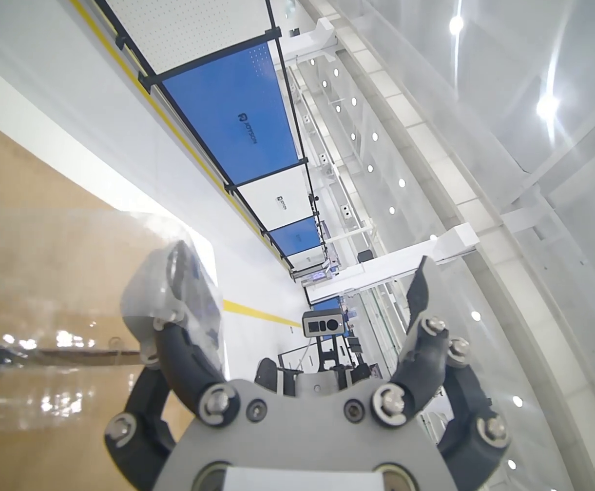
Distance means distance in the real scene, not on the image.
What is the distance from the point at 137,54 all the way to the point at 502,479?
9272mm

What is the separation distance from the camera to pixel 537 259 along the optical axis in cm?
377.7

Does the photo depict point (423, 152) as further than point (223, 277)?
Yes

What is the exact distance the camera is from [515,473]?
13.729 ft

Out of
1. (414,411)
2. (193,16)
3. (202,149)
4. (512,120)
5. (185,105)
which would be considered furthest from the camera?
(512,120)

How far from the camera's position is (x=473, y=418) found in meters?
0.06

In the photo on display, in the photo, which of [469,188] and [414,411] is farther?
[469,188]

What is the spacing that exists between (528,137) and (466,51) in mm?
1845

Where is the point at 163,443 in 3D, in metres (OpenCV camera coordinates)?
(-0.041, 0.061, 0.068)

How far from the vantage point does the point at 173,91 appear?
195.2 cm

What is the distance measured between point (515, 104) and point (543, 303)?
339.9 cm

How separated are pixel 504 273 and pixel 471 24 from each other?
4330mm

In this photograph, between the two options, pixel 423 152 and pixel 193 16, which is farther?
pixel 423 152

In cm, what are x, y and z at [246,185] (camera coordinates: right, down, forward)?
(-67.2, -80.7, 312.6)

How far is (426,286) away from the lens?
0.09 meters

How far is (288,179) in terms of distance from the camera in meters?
3.20

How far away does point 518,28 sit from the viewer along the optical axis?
9.344ft

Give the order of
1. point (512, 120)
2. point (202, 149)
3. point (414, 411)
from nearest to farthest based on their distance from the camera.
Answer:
point (414, 411), point (202, 149), point (512, 120)

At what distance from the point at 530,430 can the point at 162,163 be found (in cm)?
746.2

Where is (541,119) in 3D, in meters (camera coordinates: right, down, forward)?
(3.658, -1.903, 3.053)

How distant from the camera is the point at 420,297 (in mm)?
95

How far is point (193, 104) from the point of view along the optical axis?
2.08 metres

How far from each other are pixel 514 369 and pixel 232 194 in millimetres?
6181
